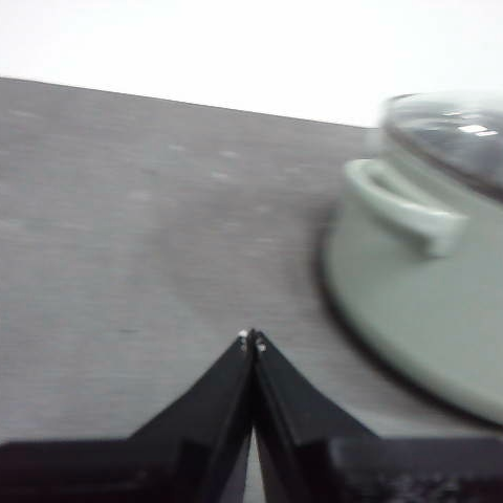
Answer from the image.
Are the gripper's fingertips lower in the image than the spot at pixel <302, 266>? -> Yes
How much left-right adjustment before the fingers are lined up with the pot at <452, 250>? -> Right by 10.3 centimetres
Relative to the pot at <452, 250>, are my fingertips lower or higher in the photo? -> Lower
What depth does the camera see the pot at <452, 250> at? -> 24.7 centimetres
